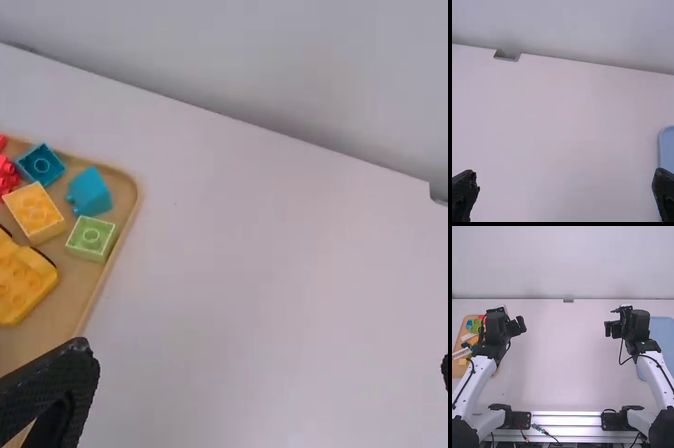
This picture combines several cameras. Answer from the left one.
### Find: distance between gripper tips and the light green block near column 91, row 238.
About 278 millimeters.

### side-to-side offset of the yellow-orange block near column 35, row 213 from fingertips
Best guess: 202 millimeters left.

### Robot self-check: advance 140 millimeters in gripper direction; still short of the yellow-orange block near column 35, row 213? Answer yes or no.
yes

